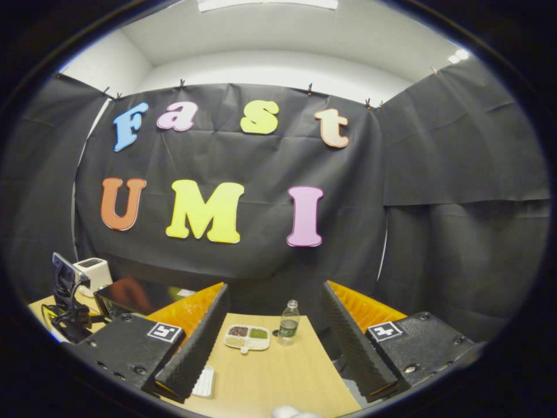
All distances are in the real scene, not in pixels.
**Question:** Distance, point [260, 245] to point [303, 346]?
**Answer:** My estimate is 0.514 m.

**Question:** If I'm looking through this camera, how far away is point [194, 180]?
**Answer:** 0.783 m from the camera.

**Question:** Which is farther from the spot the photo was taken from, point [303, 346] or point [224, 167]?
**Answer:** I'd go with point [224, 167].

